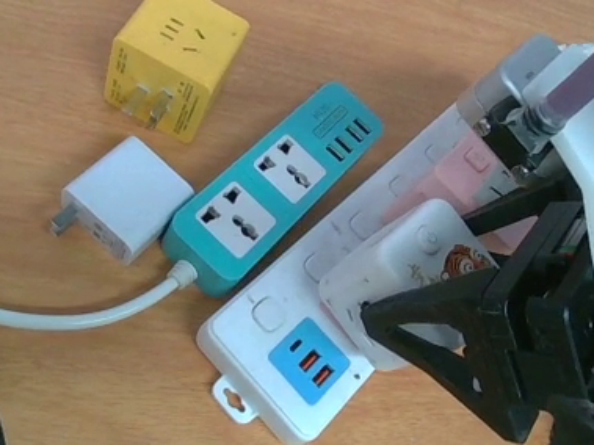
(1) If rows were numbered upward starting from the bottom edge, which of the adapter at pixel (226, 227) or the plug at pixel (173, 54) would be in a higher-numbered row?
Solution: the plug
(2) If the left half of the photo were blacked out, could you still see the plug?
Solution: no
